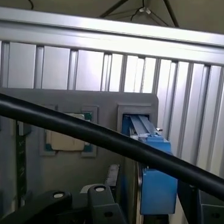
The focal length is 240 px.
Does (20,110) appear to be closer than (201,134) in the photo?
Yes

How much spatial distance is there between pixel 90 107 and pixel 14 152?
0.095 meters

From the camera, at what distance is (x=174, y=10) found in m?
1.100

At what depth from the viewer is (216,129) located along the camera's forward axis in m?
0.285

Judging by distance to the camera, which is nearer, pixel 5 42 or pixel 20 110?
pixel 20 110

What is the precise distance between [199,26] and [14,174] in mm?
1084

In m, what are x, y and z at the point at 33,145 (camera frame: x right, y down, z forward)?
(-0.091, 0.040, 0.288)

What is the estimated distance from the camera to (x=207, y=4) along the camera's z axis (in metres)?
1.095

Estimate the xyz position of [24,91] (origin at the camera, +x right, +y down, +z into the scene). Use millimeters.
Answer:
(-100, -24, 280)

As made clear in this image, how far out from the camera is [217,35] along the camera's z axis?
0.889 feet

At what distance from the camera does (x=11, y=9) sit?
0.274 m

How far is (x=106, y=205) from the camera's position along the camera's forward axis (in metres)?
0.089

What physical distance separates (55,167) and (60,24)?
166 millimetres

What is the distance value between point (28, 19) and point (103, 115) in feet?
0.450

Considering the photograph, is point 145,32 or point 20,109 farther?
point 145,32

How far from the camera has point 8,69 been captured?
28.3 cm

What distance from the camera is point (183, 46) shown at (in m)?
0.275
